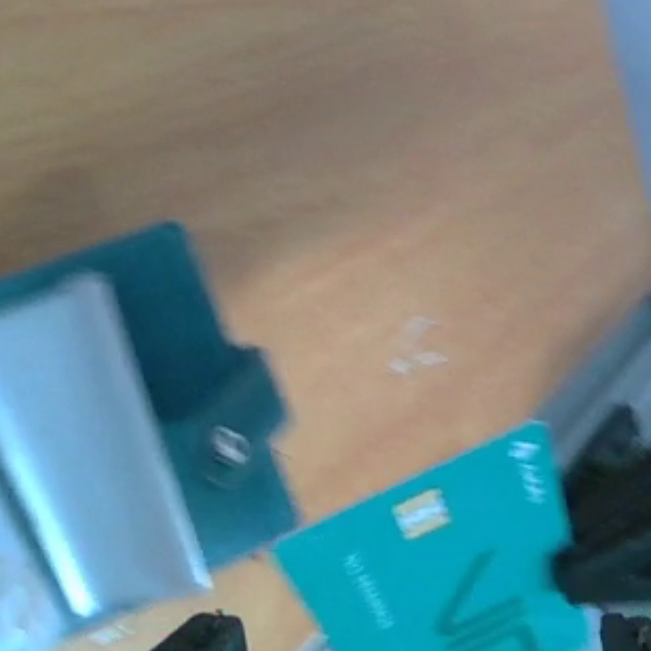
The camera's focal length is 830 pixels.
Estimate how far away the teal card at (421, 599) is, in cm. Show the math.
True size ≈ 5.3 cm
Endpoints: (330, 642), (568, 531)
Apparent size = √((568 - 330)² + (642 - 531)²) = 263 px
Distance = focal length × true size / apparent size = 830 × 5.3 / 263 = 16.7 cm
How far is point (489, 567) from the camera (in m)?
0.168
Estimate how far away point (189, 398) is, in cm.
22.7
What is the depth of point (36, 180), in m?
0.254
